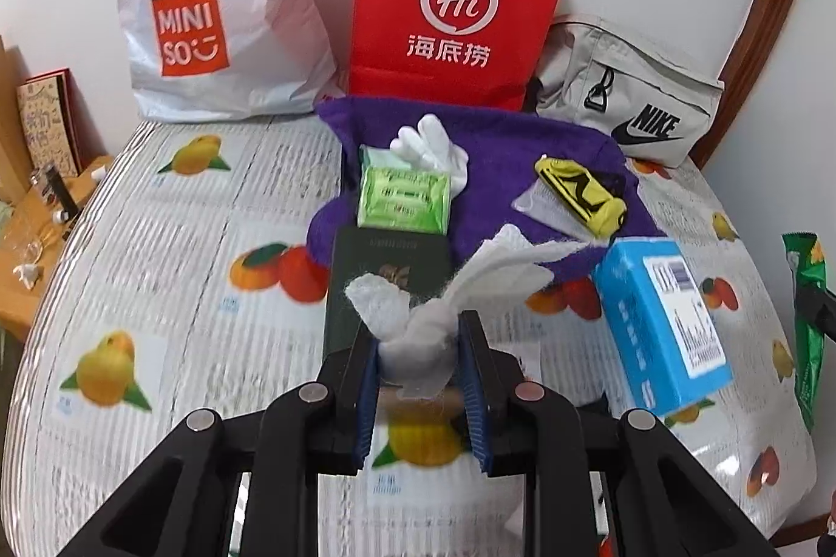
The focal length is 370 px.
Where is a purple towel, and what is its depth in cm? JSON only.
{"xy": [504, 151], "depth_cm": 43.2}
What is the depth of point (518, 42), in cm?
39.1
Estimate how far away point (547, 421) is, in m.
0.068
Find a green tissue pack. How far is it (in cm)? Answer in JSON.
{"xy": [404, 203], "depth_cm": 29.3}
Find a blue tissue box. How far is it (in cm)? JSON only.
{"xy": [662, 327], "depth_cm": 24.1}
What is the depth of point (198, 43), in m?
0.281
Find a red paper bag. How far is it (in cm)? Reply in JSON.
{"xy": [456, 6], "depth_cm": 35.7}
